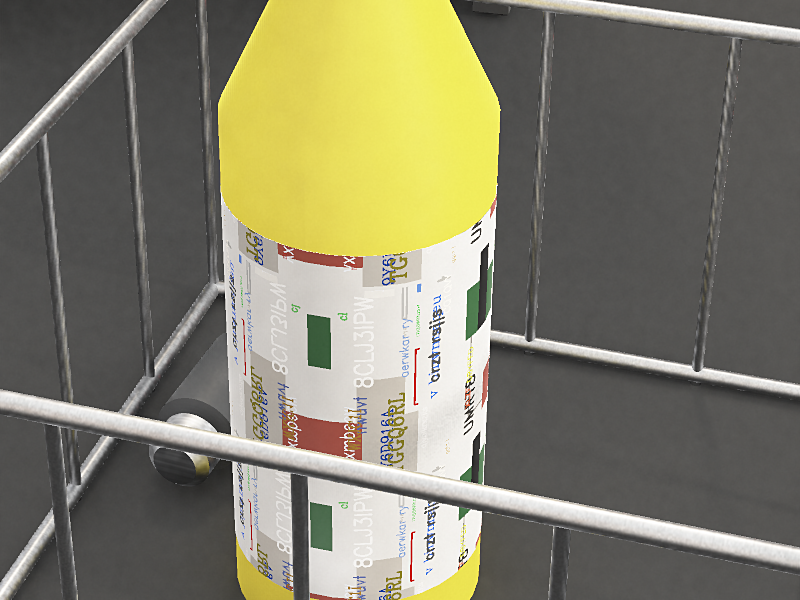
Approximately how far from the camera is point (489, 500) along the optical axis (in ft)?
1.170

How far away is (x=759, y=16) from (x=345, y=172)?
40.6cm

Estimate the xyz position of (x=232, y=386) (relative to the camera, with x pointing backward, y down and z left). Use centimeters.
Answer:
(-46.9, 2.0, 3.9)

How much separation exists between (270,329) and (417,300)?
0.112 feet

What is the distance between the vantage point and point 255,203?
42.7 cm

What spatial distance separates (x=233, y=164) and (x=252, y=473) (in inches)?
3.24

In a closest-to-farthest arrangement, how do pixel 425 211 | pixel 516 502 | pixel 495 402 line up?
1. pixel 516 502
2. pixel 425 211
3. pixel 495 402

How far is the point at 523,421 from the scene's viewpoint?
564 millimetres

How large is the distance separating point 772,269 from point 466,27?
0.628ft

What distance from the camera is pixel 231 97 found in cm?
43.0

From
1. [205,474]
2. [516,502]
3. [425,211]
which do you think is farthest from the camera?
[205,474]

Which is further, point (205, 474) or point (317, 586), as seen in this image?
point (205, 474)

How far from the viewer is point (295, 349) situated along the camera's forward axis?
441 mm

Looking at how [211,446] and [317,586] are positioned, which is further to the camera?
[317,586]

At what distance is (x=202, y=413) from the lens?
20.98 inches

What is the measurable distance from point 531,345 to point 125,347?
0.392 ft

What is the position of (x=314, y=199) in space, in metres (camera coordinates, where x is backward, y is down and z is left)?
(-0.418, -0.021, 0.018)

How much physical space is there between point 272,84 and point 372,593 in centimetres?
13.1

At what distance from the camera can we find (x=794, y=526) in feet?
1.732

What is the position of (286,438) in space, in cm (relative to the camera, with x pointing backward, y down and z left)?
(-45.7, 3.2, 2.6)

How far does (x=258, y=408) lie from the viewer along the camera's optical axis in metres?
0.459

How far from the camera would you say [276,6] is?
41.9 cm
